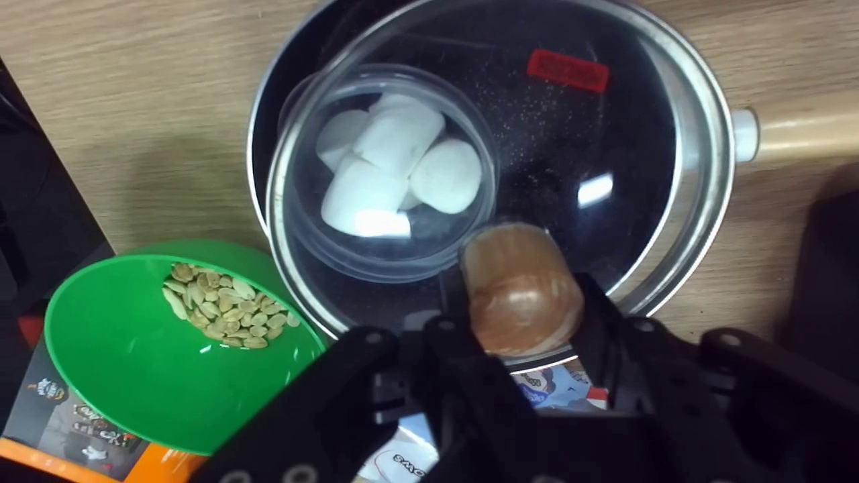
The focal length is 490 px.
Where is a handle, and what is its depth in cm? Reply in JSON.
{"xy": [809, 129], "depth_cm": 18.8}
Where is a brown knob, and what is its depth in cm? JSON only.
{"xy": [525, 305], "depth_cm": 14.8}
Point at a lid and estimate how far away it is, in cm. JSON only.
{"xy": [543, 168], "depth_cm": 19.9}
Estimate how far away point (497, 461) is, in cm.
7.3
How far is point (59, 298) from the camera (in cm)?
24.6
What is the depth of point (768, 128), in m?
0.181
